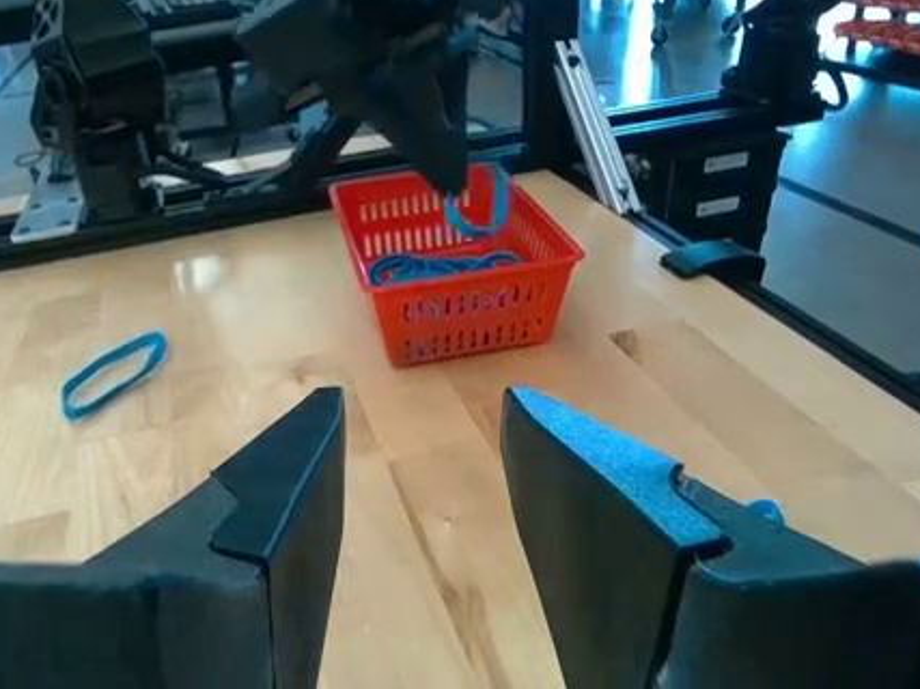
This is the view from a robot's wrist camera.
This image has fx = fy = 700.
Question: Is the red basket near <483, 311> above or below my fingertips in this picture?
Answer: above

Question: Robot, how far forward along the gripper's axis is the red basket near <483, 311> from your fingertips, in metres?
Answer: 0.237

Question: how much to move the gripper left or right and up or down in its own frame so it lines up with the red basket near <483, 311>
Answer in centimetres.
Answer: right 5.0; down 6.7

